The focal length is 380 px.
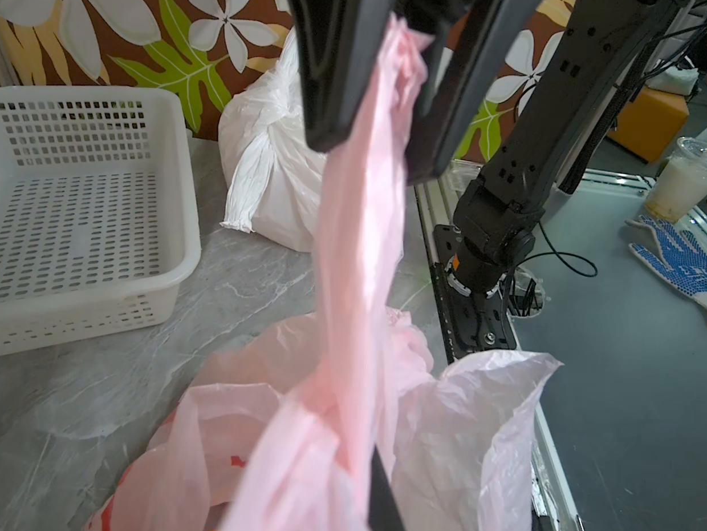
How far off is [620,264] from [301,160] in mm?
531

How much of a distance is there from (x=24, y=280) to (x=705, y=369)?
81.7 cm

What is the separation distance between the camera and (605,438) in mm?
423

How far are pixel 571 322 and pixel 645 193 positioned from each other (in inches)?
17.87

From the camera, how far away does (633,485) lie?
397 mm

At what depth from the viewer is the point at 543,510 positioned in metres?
0.370

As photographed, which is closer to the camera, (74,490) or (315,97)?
(315,97)

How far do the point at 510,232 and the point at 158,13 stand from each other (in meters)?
0.599

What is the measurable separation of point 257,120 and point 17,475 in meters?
0.375

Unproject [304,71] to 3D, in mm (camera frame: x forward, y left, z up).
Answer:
(85, 11, 42)

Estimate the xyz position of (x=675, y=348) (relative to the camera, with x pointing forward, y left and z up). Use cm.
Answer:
(52.3, -42.5, -10.0)

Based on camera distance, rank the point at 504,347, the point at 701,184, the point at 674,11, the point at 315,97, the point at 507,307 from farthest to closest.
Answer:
the point at 701,184 → the point at 507,307 → the point at 504,347 → the point at 674,11 → the point at 315,97

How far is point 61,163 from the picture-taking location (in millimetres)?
521

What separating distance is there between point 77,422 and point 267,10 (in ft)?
1.809

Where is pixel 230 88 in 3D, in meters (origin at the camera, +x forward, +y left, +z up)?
(0.647, 0.216, 0.293)

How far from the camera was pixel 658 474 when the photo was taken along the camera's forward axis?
0.410m

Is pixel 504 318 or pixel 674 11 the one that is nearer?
pixel 674 11

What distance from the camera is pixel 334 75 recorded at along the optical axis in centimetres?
7.1

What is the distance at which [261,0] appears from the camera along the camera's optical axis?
1.809ft

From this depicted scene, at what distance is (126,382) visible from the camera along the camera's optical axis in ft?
1.214

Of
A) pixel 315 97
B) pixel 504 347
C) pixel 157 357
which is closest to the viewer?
pixel 315 97

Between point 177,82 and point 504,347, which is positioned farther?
point 177,82

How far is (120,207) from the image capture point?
0.503 metres
